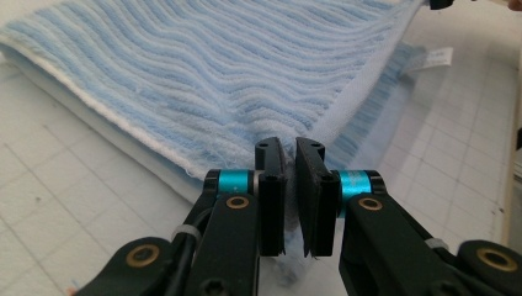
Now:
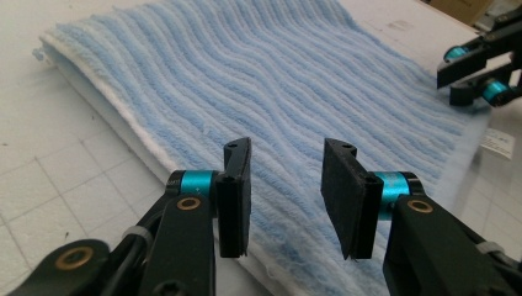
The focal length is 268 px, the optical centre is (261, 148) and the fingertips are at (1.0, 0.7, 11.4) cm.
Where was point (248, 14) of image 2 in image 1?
out of view
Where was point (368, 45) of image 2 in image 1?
[303, 1]
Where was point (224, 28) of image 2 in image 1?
[160, 4]
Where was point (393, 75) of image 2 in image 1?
[328, 23]
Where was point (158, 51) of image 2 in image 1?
[93, 28]
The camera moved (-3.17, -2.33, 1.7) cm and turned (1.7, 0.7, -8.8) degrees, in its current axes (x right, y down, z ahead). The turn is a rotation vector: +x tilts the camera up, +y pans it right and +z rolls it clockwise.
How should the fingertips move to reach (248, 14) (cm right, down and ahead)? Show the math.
In image 1: out of view, so can't triangulate
Estimated depth ≈ 23.5 cm
Right of the camera = (x - centre x) × depth / focal length = (248 - 261) × 23.5 / 268 = -1.1 cm
Down from the camera = (y - centre y) × depth / focal length = (14 - 148) × 23.5 / 268 = -11.8 cm
From the fingertips = (right, down, depth) - fingertips = (-1.1, -11.8, 23.5) - (1.0, 0.7, 11.4) = (-2.1, -12.5, 12.1) cm
If I closed now, would that point be between the fingertips? no
